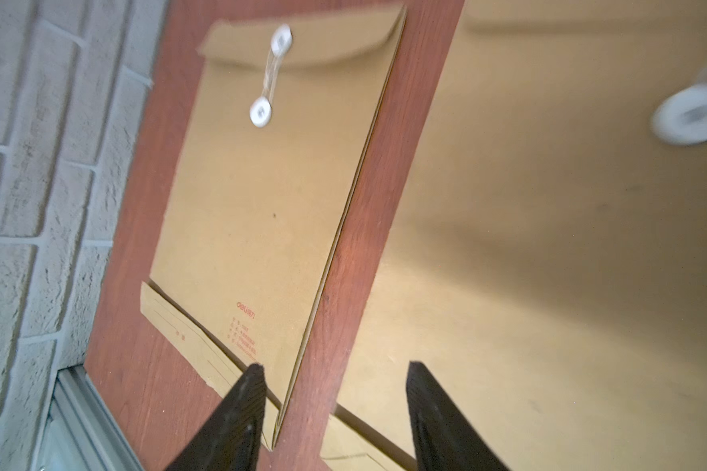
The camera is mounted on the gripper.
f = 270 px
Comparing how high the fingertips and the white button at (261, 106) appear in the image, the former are lower.
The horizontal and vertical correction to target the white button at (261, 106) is 8 cm to the left and 7 cm up.
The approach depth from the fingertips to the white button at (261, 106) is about 22 cm.
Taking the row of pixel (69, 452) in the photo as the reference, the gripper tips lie above it.
